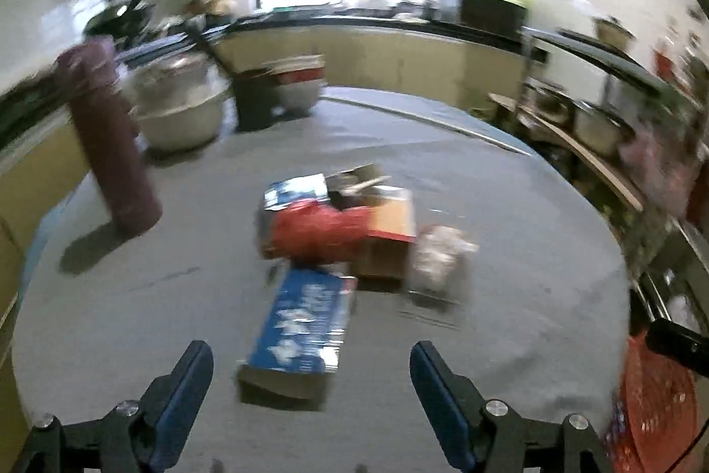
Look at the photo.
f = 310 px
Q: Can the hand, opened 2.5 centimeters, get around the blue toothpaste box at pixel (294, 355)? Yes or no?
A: No.
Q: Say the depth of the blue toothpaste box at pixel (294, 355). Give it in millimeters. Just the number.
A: 181
